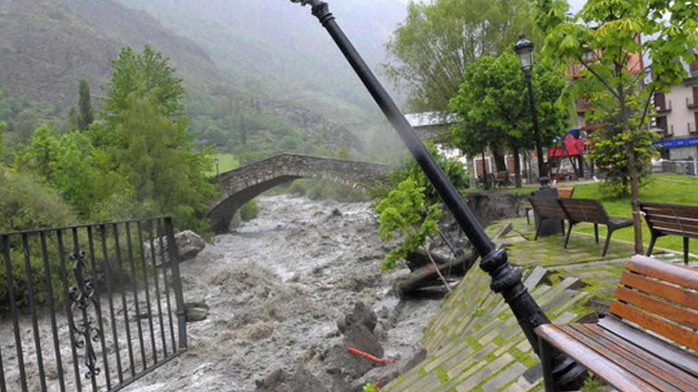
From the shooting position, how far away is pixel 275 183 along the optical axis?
1471 inches

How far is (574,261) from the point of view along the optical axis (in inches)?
290

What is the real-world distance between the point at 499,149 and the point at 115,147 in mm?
17267

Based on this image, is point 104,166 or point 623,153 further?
point 104,166

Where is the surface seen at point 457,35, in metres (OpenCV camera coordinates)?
(4.77, -7.09, 27.92)

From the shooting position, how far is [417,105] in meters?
30.1

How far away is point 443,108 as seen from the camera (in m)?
29.6

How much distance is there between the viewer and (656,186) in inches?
722

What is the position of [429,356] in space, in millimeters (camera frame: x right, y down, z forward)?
(923, 1845, 7223)

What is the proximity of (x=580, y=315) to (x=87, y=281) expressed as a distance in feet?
12.0

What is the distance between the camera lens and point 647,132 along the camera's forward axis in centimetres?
1548

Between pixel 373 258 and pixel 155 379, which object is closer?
pixel 155 379

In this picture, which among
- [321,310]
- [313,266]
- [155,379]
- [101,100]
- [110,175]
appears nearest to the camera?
[155,379]

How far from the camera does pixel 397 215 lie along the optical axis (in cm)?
1144

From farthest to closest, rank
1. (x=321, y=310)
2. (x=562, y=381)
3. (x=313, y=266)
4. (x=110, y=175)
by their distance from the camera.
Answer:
(x=110, y=175) > (x=313, y=266) > (x=321, y=310) > (x=562, y=381)

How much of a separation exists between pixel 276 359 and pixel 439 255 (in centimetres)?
489

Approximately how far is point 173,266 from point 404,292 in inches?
378

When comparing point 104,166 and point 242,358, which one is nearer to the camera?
point 242,358

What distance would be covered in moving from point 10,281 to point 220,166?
6758 cm

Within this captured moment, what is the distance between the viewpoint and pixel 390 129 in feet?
102

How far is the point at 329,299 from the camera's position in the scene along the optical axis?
16.3 m

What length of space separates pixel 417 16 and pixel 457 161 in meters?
11.0

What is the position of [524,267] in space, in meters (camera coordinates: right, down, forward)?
(2.12, 0.86, 7.62)
